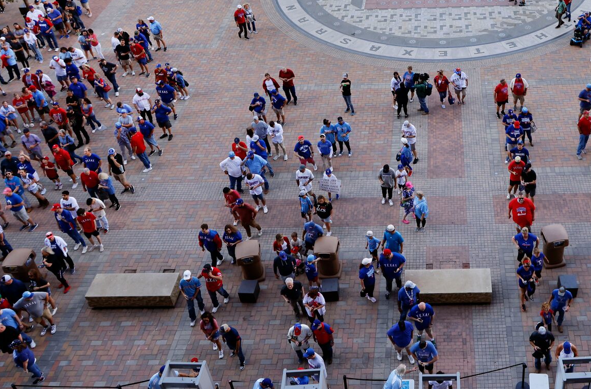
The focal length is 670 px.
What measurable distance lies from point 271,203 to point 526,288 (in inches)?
286

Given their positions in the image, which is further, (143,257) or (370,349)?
(143,257)

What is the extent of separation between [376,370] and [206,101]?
11394 millimetres

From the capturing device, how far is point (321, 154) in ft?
60.9

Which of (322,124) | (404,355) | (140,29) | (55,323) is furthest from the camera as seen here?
(140,29)

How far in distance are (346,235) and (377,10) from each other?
1186cm

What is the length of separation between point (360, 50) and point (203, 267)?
11.0m

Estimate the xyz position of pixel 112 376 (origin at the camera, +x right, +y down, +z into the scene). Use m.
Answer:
(-3.44, 3.53, 14.93)

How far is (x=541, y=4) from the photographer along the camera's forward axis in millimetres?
23559

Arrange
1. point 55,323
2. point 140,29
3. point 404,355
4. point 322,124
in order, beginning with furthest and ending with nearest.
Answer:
point 140,29
point 322,124
point 55,323
point 404,355

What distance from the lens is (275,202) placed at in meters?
18.2

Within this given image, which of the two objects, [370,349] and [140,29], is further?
[140,29]

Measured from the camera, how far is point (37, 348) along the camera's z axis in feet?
52.4

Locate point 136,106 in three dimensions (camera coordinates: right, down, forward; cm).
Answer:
(-439, -264, 2035)

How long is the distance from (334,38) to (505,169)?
936 centimetres

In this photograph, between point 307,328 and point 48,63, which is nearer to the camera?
point 307,328

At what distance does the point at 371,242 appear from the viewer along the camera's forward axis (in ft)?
48.7

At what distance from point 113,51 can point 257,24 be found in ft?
16.6

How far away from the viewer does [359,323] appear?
14668mm

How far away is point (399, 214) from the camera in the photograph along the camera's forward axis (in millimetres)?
16852

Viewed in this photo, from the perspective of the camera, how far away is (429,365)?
12894mm

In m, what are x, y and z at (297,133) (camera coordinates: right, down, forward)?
(0.14, -1.85, 20.12)

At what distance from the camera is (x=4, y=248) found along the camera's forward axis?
1820 centimetres
